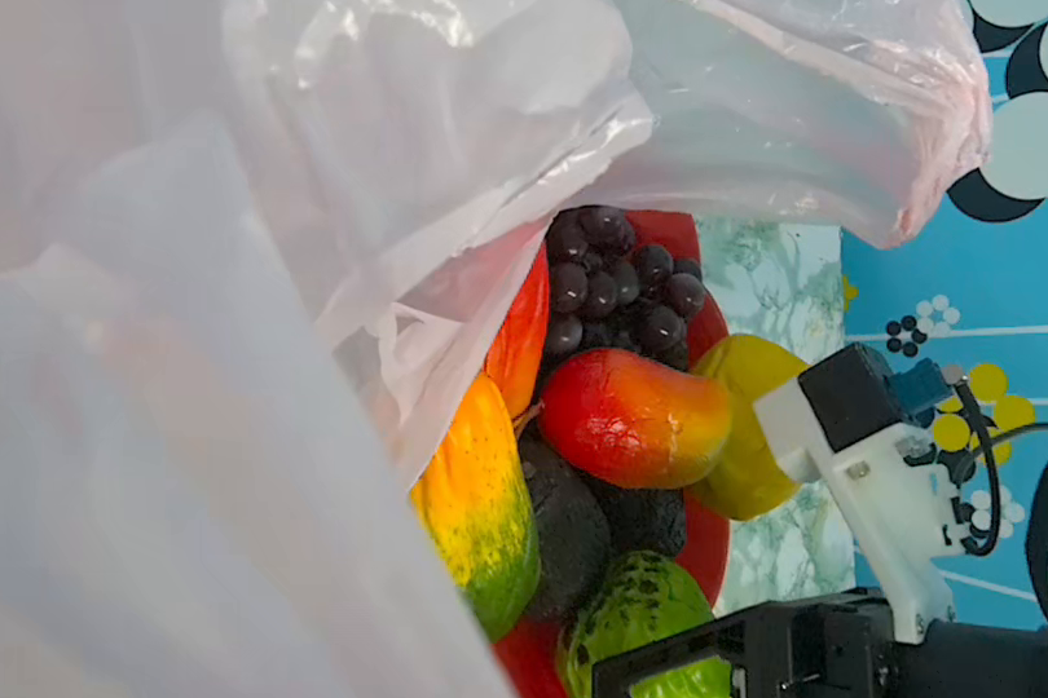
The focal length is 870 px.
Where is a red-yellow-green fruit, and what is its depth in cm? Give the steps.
Position in the image: (634, 416)
Endpoints: (544, 392), (720, 452)
Size in pixels = √((720 - 544)² + (452 - 392)²) = 186 px
Real size ≈ 7.6 cm
Depth = focal length · real size / size in pixels = 870 · 7.6 / 186 = 35.5 cm
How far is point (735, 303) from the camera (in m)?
0.58
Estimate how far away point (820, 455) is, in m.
0.31
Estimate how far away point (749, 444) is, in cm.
38.2
